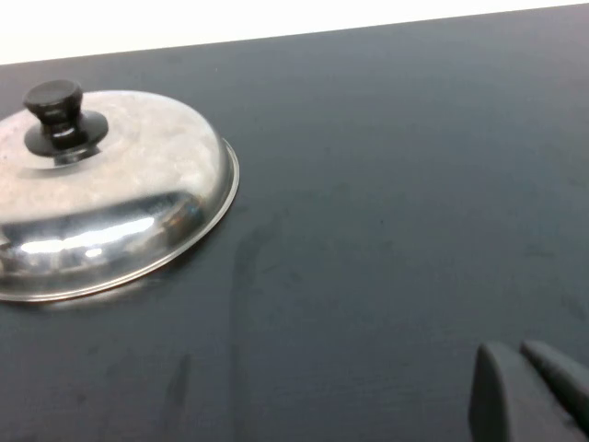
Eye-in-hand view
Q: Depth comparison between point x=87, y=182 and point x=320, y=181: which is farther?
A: point x=320, y=181
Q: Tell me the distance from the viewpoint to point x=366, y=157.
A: 430 mm
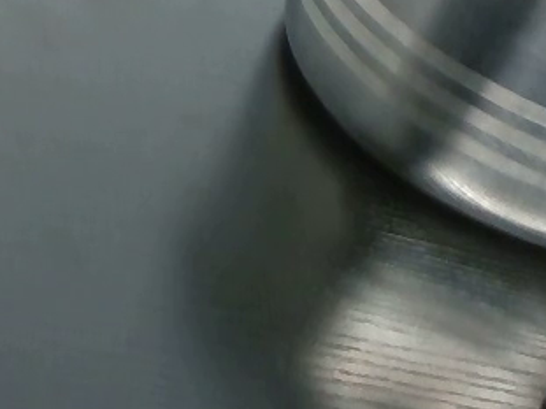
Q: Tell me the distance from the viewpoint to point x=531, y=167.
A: 360 mm
